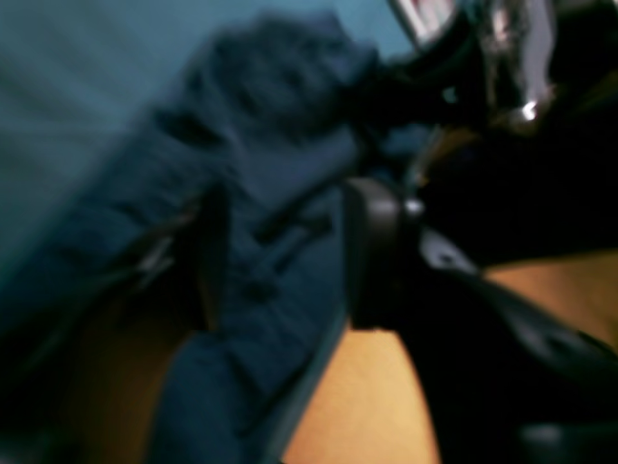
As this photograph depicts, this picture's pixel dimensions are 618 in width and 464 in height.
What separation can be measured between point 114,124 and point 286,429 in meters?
0.208

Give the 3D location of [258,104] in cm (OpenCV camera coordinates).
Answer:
(-3.6, -9.1, 24.9)

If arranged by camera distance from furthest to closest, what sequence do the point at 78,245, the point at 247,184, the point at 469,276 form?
the point at 247,184 > the point at 78,245 > the point at 469,276

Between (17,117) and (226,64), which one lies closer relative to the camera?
(17,117)

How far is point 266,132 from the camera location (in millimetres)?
247

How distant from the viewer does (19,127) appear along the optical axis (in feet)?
0.590

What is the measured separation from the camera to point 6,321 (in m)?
0.156

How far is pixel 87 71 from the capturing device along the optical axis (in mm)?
205

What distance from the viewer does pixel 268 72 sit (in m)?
0.262

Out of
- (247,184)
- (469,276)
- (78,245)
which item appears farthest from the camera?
(247,184)

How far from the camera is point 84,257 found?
0.580ft

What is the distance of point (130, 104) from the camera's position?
212 millimetres

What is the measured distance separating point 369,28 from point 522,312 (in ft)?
1.207

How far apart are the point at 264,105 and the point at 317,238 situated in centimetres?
10.3

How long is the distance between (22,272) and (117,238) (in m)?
0.045

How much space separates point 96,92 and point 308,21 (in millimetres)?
184

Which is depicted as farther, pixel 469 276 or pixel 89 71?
pixel 89 71

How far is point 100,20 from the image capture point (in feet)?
0.711

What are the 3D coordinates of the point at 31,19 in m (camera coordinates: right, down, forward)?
(-0.161, -0.123, 0.196)

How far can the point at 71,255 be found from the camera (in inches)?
6.89

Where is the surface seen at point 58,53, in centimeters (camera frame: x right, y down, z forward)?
(-14.7, -10.4, 19.9)

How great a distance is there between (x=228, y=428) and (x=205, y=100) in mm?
204
